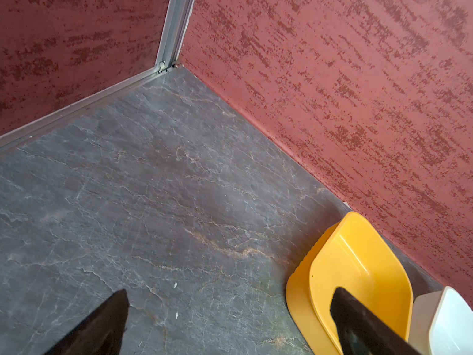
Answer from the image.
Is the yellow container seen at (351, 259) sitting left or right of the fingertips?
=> My answer: right.
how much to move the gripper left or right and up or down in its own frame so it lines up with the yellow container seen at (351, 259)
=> Go 25.1 cm right and 23.1 cm down.
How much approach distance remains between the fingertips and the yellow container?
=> Approximately 24.4 cm.
